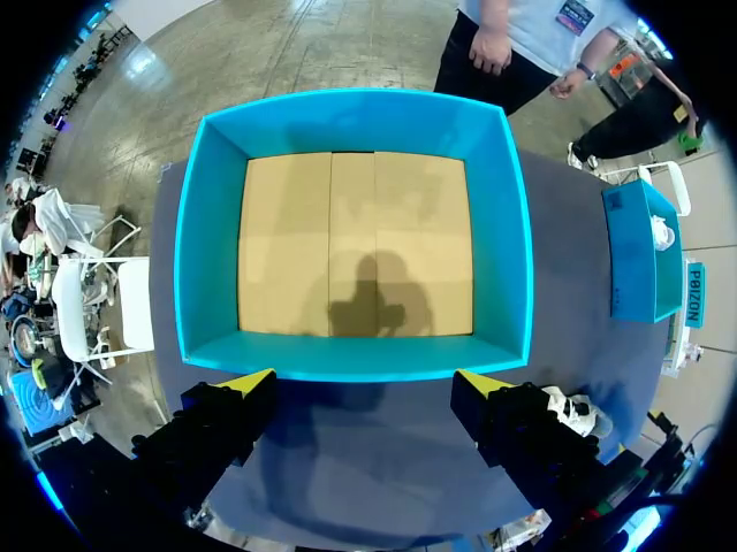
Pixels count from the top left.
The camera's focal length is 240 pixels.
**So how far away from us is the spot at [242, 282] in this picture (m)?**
Maybe 0.34m.

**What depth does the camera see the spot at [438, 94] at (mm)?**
Close to 204mm.

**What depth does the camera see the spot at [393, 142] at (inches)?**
12in from the camera.

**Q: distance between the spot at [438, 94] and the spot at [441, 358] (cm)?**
roughly 29cm

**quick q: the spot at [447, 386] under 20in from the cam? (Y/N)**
Y.

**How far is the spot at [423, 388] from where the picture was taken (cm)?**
34cm from the camera.

